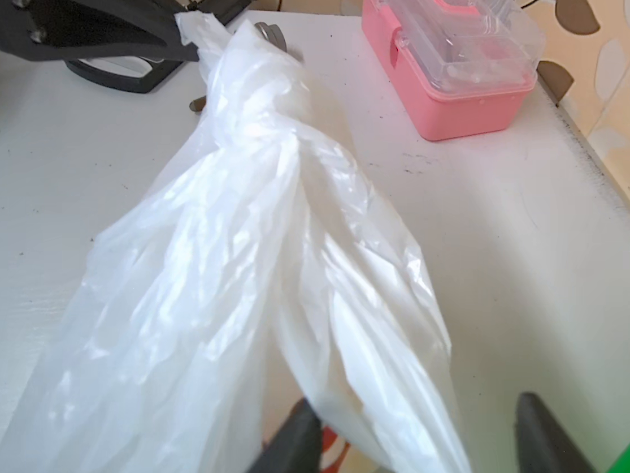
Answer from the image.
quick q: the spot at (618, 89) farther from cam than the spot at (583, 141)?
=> no
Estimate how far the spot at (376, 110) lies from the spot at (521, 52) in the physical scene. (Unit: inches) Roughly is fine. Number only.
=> 8
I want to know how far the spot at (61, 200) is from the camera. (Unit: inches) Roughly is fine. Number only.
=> 16
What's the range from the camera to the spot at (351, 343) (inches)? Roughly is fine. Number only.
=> 4
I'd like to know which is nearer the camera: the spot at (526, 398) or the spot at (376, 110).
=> spot at (526, 398)
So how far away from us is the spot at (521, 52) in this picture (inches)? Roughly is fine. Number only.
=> 16
